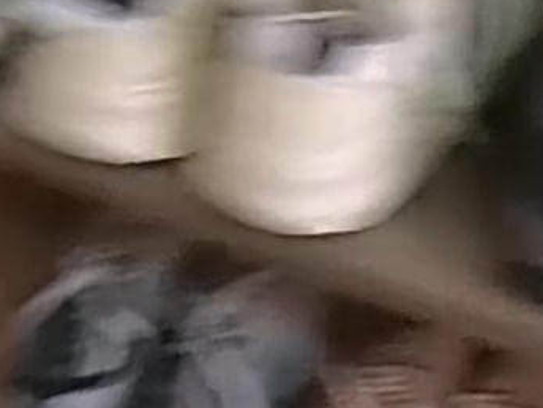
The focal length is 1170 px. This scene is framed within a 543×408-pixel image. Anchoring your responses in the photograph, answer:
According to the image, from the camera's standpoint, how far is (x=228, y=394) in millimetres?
782

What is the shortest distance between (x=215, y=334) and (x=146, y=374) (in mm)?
56

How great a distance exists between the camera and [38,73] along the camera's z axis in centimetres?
55.3

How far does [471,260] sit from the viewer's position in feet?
1.781

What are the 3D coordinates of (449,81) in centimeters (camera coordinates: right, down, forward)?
(7.8, -5.4, 51.0)

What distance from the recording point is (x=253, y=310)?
878mm

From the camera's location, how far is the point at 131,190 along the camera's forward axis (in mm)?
554

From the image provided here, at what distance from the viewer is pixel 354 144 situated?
0.504 meters

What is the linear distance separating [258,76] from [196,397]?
1.159ft

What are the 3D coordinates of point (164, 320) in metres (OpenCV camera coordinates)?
(-0.076, 0.084, 0.854)

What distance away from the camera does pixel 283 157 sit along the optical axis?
19.75 inches

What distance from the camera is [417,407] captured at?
0.794 metres

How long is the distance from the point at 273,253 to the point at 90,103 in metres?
0.107

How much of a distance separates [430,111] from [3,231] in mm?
485

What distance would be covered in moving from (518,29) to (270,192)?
14.4 cm

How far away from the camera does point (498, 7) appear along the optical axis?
1.770ft

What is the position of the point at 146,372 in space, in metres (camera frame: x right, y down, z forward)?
(-0.087, 0.117, 0.827)
